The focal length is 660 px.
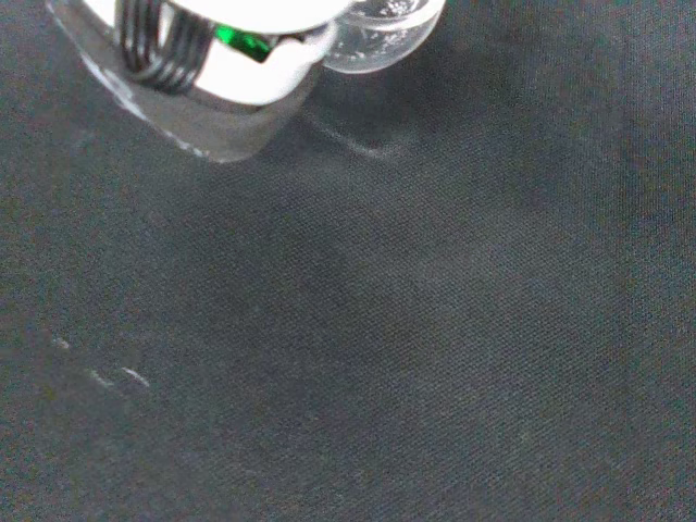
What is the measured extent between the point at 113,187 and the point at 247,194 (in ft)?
0.09

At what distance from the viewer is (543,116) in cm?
15.8

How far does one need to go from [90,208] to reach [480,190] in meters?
0.08

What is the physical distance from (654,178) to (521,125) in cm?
3.4

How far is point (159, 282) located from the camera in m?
0.13

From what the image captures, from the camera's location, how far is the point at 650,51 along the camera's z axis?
17.0cm

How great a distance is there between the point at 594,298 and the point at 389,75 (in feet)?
0.22

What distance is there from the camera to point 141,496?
0.12 meters

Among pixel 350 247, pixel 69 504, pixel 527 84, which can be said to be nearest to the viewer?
pixel 69 504

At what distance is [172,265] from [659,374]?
10.4 centimetres

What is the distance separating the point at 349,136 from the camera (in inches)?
5.82

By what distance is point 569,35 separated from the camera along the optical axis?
16.7 cm

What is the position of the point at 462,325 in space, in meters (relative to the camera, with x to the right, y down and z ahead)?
(0.023, 0.013, 0.138)

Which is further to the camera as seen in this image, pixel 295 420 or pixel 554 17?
pixel 554 17

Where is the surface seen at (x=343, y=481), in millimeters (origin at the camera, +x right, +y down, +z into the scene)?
(-1, 41, 125)

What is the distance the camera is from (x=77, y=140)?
137mm

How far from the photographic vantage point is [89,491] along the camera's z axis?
117 mm

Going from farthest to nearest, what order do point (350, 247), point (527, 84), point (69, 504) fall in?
point (527, 84) > point (350, 247) > point (69, 504)

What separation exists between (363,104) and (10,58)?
2.95 inches

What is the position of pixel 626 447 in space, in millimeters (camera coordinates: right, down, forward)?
(56, 38, 136)

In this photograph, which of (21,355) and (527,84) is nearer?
(21,355)

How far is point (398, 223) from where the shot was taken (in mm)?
143
